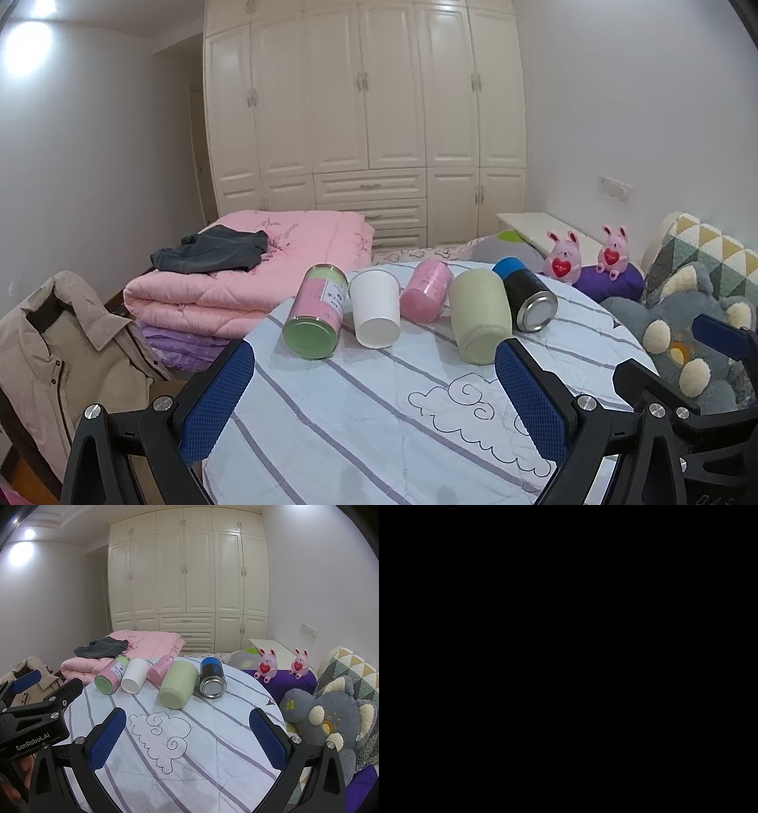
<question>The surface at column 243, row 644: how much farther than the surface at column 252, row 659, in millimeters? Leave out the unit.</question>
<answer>876</answer>
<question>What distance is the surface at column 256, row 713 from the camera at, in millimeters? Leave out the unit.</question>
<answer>93</answer>
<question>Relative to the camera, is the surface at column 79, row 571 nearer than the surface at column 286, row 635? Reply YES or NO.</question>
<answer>NO</answer>
